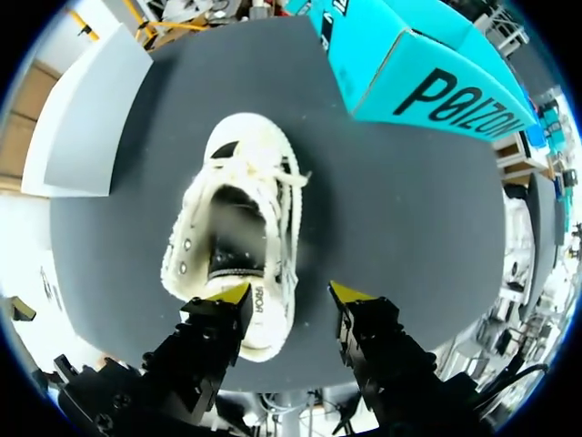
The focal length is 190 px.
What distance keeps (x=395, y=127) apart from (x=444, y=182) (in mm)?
113

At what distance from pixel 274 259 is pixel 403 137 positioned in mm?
238

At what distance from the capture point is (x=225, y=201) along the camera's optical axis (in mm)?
144

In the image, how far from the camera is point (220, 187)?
0.456 ft

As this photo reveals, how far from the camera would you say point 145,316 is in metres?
0.205

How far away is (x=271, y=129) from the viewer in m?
0.155

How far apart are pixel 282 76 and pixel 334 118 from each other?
0.326 ft

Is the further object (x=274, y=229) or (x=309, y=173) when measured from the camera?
(x=309, y=173)

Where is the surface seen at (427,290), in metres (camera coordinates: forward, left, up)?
(0.214, -0.200, -0.109)

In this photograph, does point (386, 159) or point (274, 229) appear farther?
point (386, 159)

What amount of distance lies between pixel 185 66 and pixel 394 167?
37.3 centimetres

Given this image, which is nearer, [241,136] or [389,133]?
[241,136]

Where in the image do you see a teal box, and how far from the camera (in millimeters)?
(426, 82), 120 millimeters

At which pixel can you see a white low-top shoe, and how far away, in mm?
[239, 241], 139 mm

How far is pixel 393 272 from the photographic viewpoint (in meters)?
0.213

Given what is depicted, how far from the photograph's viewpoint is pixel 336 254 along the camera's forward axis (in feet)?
0.699

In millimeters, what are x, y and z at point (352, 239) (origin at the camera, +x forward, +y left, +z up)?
(214, -71, -27)

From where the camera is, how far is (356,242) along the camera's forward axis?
0.702 ft

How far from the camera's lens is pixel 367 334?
0.063 metres
